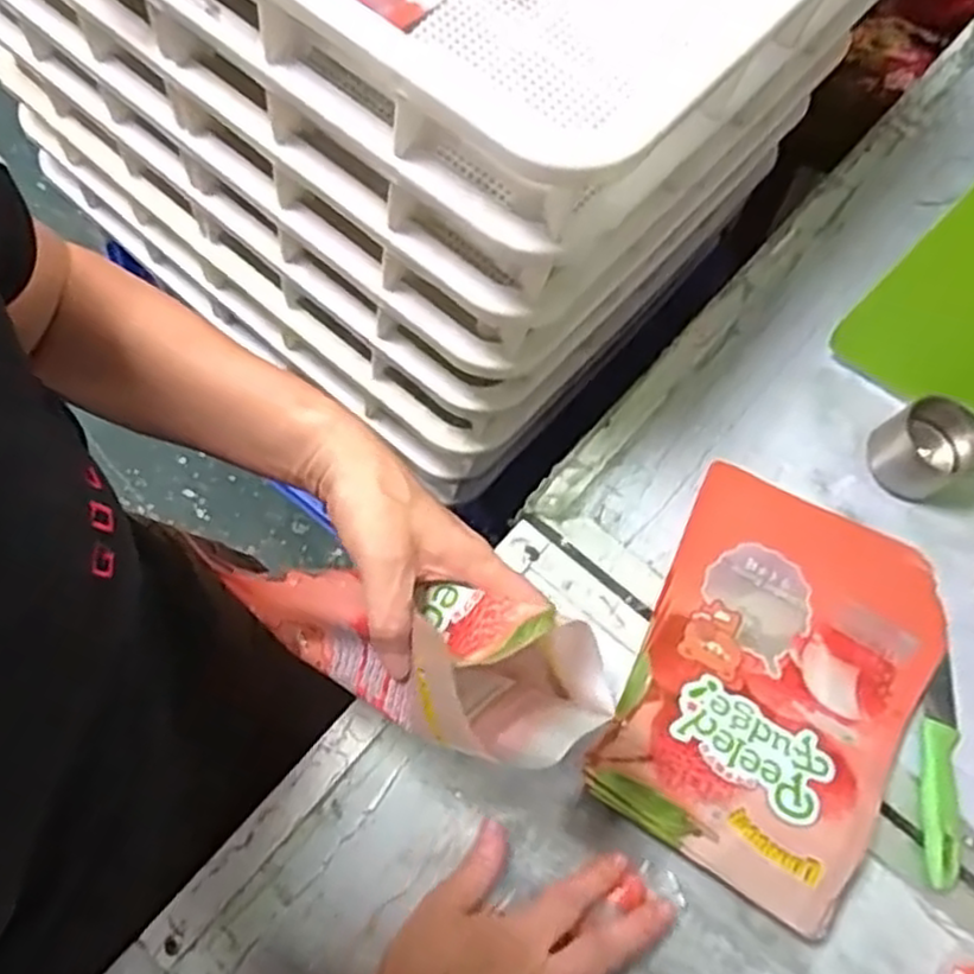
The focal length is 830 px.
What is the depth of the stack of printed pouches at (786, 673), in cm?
53.6
